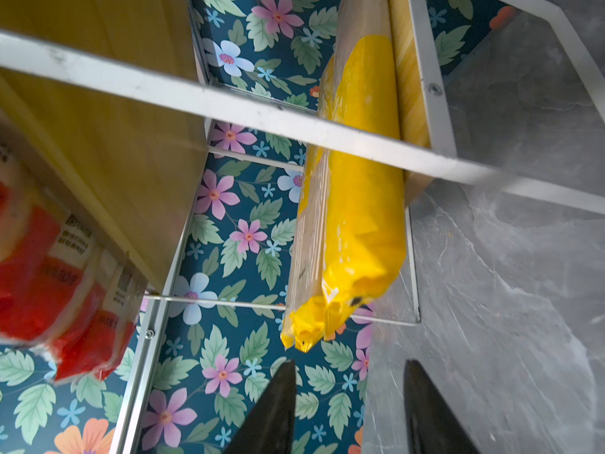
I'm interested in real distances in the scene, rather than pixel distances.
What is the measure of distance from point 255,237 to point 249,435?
54.9cm

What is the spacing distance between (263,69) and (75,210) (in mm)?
424

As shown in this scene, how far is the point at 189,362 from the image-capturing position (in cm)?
56.4

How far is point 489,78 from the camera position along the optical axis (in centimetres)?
29.4

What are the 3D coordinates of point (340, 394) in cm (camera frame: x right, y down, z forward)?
(8.5, 32.4, 58.8)

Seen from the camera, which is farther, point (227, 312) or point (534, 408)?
point (227, 312)

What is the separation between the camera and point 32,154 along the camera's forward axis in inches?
5.72

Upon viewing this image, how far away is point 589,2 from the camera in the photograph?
0.186m

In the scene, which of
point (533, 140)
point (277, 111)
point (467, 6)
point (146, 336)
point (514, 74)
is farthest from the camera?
point (146, 336)

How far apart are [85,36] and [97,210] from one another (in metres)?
0.090

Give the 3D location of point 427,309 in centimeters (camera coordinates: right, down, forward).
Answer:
(16.9, 10.3, 35.6)

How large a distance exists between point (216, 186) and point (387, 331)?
42.7 cm

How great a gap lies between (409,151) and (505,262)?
0.213 m

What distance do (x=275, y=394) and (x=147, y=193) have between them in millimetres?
228

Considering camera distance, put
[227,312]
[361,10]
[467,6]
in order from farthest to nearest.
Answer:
1. [227,312]
2. [467,6]
3. [361,10]

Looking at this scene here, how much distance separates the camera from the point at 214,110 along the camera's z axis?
0.102 m

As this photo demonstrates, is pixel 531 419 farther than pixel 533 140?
No

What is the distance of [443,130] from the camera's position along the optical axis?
4.41 inches

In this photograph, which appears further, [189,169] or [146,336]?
[146,336]

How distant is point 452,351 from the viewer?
0.977 ft

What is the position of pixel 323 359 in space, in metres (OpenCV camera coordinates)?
(0.049, 0.259, 0.594)

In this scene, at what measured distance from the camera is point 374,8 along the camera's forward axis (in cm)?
18.3

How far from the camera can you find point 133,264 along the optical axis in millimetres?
264
